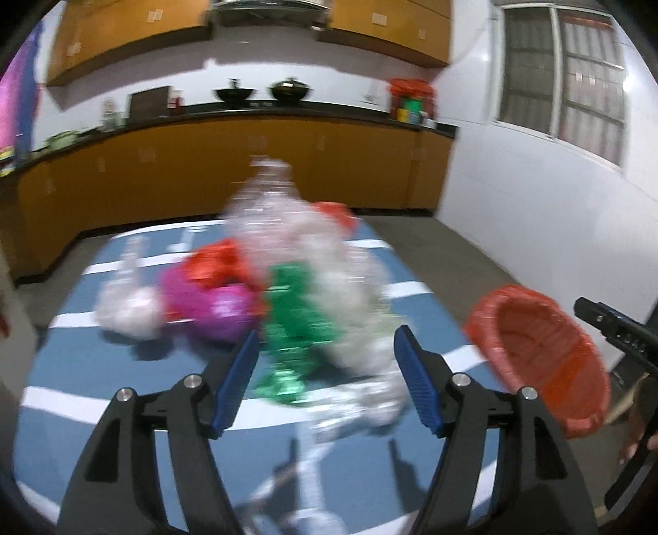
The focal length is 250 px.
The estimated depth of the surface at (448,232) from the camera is 1884 mm.
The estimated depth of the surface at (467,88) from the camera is 1431 mm.
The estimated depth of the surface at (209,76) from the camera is 1433 mm.
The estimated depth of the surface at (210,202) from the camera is 1539 mm.
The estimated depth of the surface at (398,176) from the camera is 1817 mm.
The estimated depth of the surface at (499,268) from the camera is 1482 mm.
